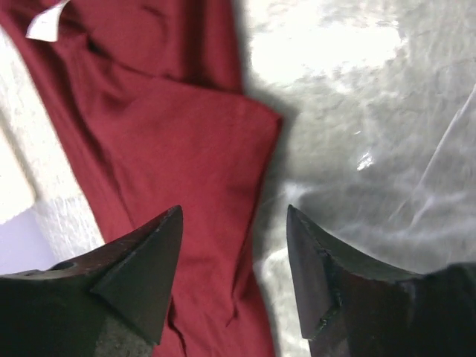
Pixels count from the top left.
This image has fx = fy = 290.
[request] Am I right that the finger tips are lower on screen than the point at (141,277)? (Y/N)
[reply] N.
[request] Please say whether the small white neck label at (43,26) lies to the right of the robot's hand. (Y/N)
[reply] N.
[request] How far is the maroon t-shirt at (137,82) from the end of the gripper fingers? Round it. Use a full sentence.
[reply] The maroon t-shirt at (137,82) sits 10 cm from the gripper's fingertips.
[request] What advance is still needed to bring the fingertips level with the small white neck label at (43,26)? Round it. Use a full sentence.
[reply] In the pointing direction, the distance still to close between the jaws and the small white neck label at (43,26) is 13 cm.
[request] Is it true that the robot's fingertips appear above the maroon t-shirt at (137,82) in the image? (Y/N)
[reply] N.
